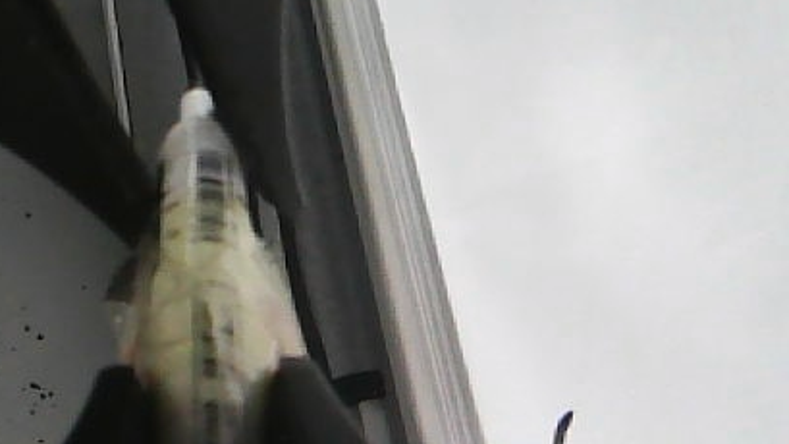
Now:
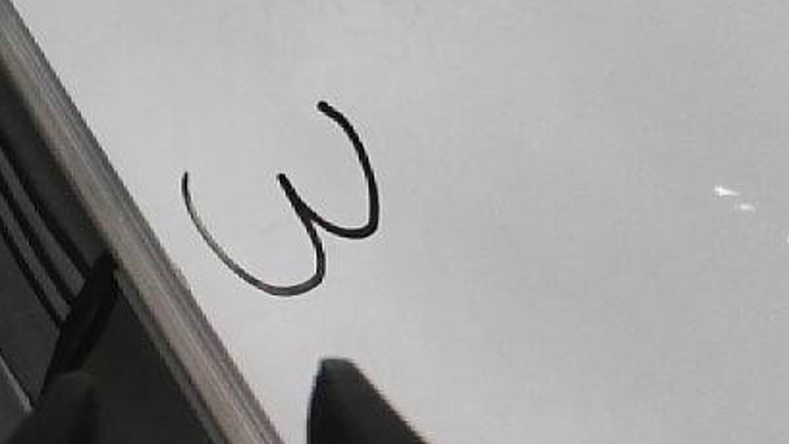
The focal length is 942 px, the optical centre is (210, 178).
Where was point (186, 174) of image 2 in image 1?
[568, 416]
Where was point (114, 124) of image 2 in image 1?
[487, 298]
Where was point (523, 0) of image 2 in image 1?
out of view
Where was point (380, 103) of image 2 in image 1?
out of view
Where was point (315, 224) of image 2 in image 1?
out of view
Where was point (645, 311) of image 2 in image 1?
out of view
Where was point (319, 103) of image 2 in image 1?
out of view
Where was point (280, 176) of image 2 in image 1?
out of view
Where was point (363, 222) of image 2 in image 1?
out of view
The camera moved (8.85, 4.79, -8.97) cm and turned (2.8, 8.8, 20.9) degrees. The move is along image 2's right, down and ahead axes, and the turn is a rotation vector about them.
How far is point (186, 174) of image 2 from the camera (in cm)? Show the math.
Same point in image 1: (568, 416)
Lens distortion: small
Corrected for the turn = (568, 416) rotated by (-2.8, -8.8, -20.9) degrees = (482, 338)
Shift in x = 482 − 186 = 296 px
Pixels from centre = 482 − 210 = 272 px
Depth = (focal length × move right − pixels from centre × move ahead) ÷ shift = (942 × 8.85 − 272 × (-8.97)) ÷ 296 = (8336.7 − (-2439.84)) ÷ 296 = 10776.54 ÷ 296 = 36.4 cm
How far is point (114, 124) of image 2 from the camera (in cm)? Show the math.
Same point in image 1: (487, 298)
Lens distortion: small
Corrected for the turn = (487, 298) rotated by (-2.8, -8.8, -20.9) degrees = (371, 261)
Shift in x = 371 − 114 = 257 px
Pixels from centre = 371 − 210 = 161 px
Depth = (focal length × move right − pixels from centre × move ahead) ÷ shift = (942 × 8.85 − 161 × (-8.97)) ÷ 257 = (8336.7 − (-1444.17)) ÷ 257 = 9780.87 ÷ 257 = 38.1 cm
